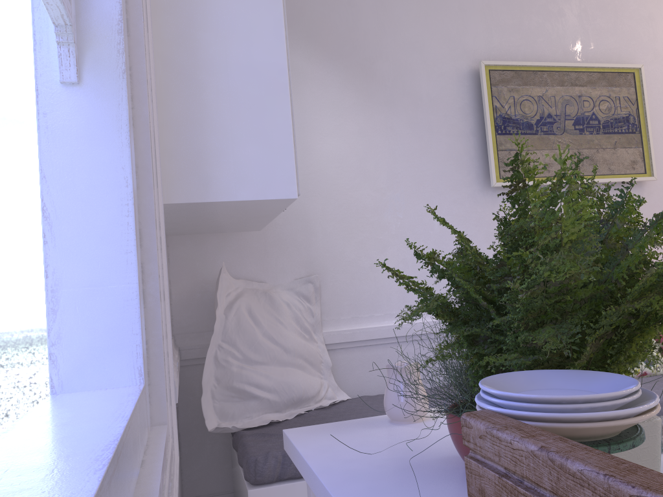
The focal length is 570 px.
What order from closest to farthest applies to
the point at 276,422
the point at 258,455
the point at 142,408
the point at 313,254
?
the point at 142,408 < the point at 258,455 < the point at 276,422 < the point at 313,254

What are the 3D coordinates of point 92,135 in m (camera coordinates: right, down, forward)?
(-0.51, -0.24, 1.22)

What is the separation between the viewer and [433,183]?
278cm

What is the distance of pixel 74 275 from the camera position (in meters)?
1.18

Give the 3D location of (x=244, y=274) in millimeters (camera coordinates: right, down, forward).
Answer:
(-382, 115, 2522)

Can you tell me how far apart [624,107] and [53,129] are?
9.34 feet

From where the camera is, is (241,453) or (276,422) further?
(276,422)

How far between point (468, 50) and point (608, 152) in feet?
2.97

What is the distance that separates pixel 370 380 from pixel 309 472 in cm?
148

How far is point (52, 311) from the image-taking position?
1.17 meters

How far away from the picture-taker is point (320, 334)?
2.56m

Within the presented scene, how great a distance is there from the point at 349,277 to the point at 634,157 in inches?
65.7

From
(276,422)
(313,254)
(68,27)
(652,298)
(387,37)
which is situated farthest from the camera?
(387,37)

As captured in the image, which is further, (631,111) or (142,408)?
(631,111)

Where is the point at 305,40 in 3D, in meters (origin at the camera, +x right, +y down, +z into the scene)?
(-0.12, -0.97, 2.68)

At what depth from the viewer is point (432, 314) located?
2.68 ft

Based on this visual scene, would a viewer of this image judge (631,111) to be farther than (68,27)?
Yes

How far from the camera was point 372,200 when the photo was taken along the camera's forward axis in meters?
2.70

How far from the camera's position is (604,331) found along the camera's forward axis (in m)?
0.64

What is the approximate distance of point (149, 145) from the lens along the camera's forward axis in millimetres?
1345

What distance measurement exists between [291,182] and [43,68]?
68 centimetres

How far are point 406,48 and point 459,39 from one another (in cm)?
29

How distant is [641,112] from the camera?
305 cm
